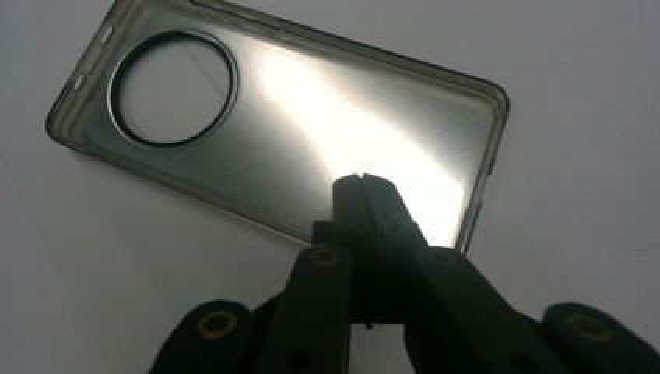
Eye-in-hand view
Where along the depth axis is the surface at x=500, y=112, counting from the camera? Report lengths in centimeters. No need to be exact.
13
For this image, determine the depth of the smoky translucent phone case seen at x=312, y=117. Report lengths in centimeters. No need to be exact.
14
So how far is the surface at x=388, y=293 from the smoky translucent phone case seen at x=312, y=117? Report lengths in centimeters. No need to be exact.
8
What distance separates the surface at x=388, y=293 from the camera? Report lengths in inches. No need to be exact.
3
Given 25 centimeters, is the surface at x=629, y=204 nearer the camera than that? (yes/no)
yes
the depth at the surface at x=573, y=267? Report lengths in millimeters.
116
